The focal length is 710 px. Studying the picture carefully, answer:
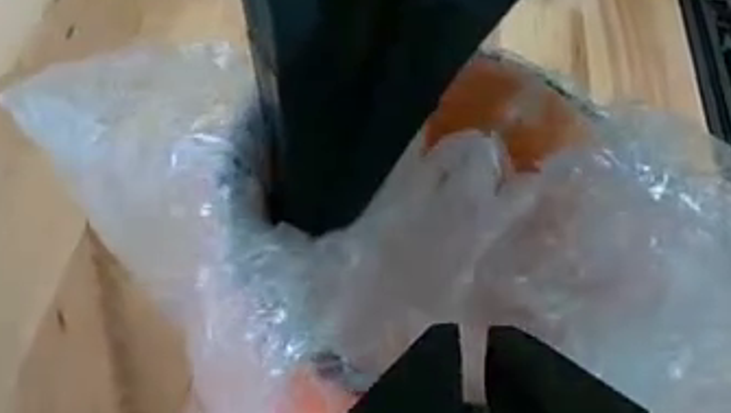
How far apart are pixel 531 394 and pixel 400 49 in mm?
65

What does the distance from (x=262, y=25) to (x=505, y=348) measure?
66 millimetres

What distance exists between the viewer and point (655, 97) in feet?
1.136

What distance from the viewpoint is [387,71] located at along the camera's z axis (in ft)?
0.408

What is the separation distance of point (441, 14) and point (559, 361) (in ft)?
0.192

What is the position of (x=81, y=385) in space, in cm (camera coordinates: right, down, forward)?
(-8.1, 5.1, 20.5)

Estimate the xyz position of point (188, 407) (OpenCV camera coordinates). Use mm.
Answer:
(-51, 59, 207)

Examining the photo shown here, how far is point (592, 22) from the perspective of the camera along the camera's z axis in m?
0.371

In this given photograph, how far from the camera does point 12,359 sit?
20.5cm

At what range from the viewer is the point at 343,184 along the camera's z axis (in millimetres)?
138

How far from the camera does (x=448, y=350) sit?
0.093 meters

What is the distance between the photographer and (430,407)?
0.075 meters

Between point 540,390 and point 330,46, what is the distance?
0.226 feet

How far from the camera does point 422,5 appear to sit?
0.115 m
